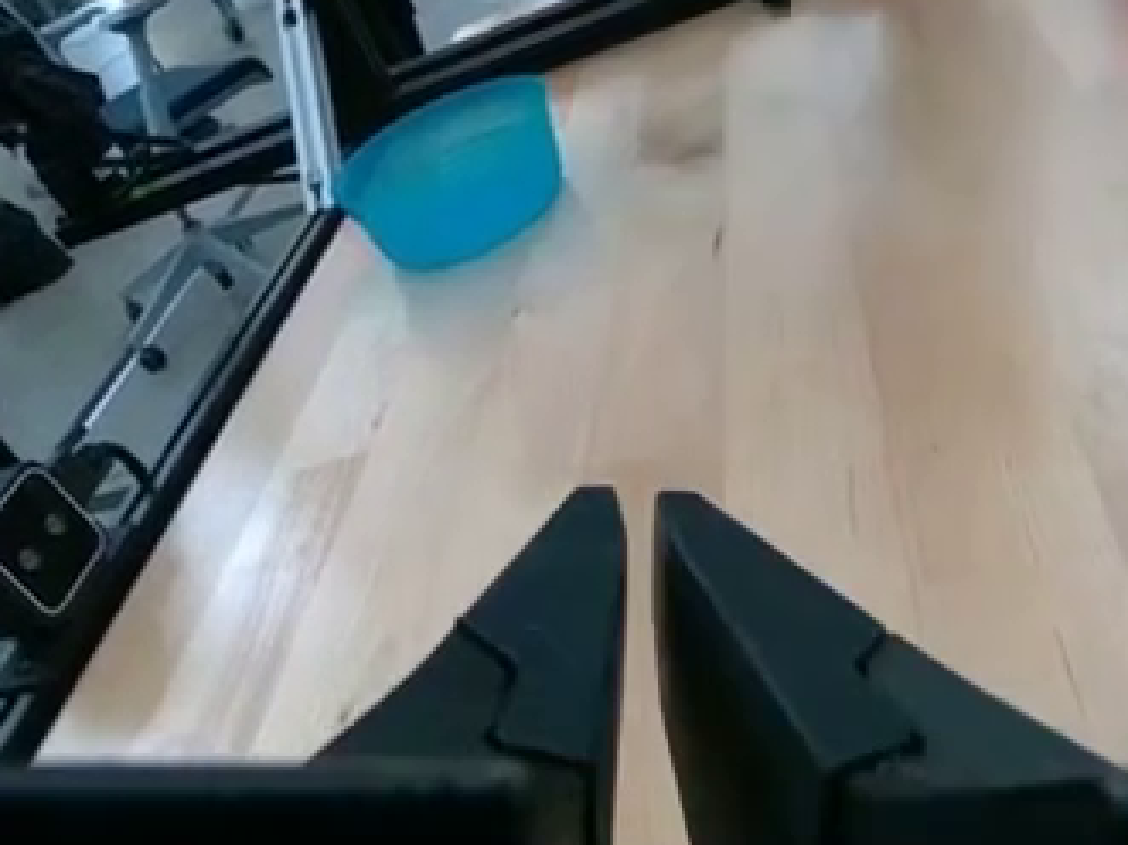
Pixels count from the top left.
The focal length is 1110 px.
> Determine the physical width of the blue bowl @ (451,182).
Looks like 3.9 inches.
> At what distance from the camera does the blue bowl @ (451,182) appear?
20.2 inches, roughly.
